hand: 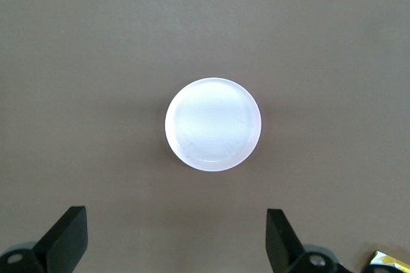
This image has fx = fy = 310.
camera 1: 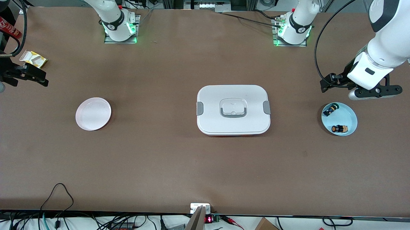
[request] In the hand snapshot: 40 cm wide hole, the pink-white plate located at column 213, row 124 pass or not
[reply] yes
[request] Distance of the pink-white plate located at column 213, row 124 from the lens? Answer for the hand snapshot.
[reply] 60.2 cm
